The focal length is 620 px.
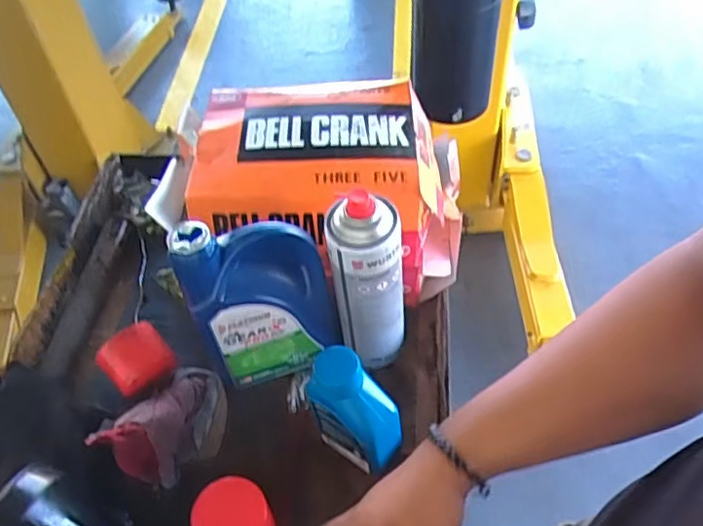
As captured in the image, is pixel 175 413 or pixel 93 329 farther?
pixel 93 329

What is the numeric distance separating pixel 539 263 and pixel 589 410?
1198 mm

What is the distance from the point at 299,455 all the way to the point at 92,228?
1.302 ft

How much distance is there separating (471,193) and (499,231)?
14.8 cm

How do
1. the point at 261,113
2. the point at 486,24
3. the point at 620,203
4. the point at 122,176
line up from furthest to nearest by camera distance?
the point at 620,203, the point at 486,24, the point at 122,176, the point at 261,113

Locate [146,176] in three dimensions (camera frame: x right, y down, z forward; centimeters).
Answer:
(-27.2, -11.4, 84.3)

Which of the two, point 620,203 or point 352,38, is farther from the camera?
point 352,38

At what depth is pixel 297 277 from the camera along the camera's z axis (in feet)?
1.915

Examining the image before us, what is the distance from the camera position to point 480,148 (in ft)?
5.425

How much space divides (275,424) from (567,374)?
1.049ft

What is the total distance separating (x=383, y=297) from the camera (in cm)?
56.9

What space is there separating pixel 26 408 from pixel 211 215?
260 millimetres

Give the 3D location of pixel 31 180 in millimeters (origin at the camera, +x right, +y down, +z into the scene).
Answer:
(-928, -237, 1846)

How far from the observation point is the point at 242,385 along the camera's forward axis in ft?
2.095

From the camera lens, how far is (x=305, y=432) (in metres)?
0.619

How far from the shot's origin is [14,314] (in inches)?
63.27

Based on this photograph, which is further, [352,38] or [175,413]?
[352,38]

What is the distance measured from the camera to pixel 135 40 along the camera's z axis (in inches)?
103.73

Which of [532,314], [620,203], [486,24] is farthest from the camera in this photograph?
[620,203]

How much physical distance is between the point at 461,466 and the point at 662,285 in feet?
0.597

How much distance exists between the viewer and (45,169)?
1892 mm

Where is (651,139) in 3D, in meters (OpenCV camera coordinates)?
(0.900, -0.368, 1.890)

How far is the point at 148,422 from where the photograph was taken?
567mm
